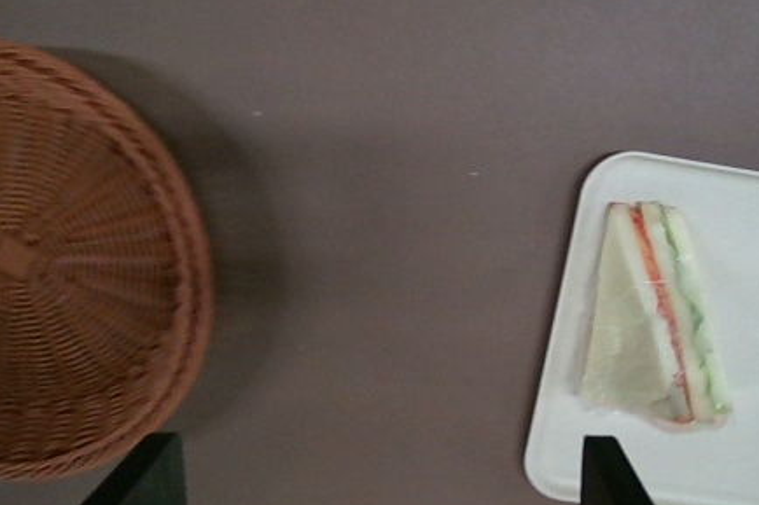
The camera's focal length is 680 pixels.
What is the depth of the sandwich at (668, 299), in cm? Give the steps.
Physical size: about 13.5 cm
Edges: (652, 416), (681, 217)
Size in pixels = sqrt((681 - 652)^2 + (416 - 217)^2) = 201 px
Depth = focal length * physical size / size in pixels = 680 * 13.5 / 201 = 45.7 cm
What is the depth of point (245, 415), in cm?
50.5
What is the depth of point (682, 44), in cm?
44.0
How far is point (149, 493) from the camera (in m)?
0.131
